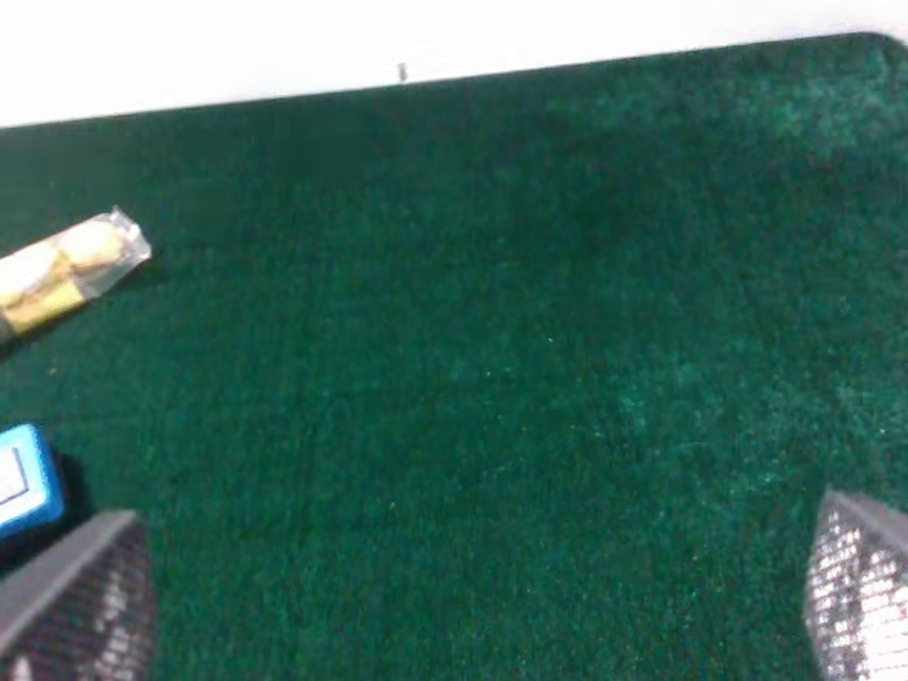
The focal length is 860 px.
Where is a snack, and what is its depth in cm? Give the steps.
Pixel: (64, 271)
Opposite edges: (47, 238), (81, 305)
Size in pixels = √((81 − 47)² + (305 − 238)²) = 75 px
Physical size ≈ 4.8 cm
Depth = focal length × physical size ÷ size in pixels = 860 × 4.8 ÷ 75 = 55.0 cm
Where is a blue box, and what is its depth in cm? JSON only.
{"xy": [21, 484], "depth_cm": 42.5}
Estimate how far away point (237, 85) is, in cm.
66.5
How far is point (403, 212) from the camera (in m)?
0.570
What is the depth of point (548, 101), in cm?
63.5
